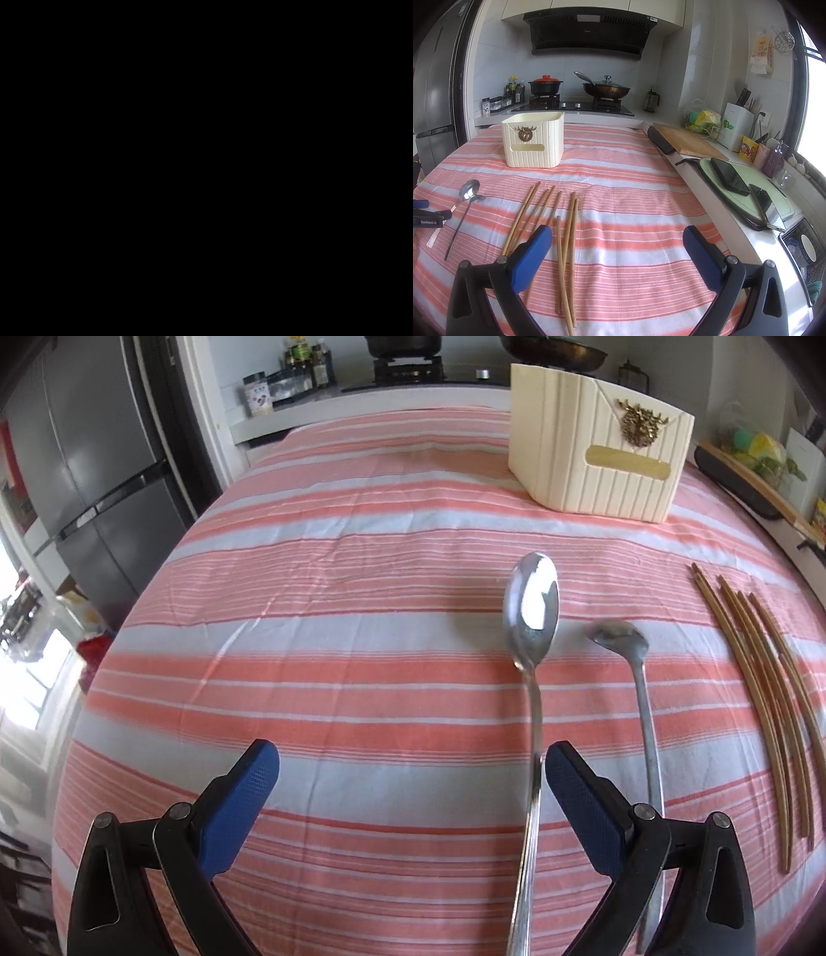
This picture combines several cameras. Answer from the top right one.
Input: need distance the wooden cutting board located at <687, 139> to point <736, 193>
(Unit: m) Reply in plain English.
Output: As the crow flies, the wooden cutting board located at <687, 139> to point <736, 193> is 0.319m.
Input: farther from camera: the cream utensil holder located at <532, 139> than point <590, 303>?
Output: Yes
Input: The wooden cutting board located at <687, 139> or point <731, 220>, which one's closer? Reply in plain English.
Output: From the camera's viewpoint, the closer of point <731, 220> and the wooden cutting board located at <687, 139> is point <731, 220>.
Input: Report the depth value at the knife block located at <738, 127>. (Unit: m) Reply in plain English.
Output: From the viewpoint of this photo, the knife block located at <738, 127> is 0.600m away.
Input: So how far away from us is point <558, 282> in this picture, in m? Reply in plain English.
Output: The distance from the camera to point <558, 282> is 0.164m.
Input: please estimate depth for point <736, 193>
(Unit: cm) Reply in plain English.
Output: The camera is separated from point <736, 193> by 27.4cm.
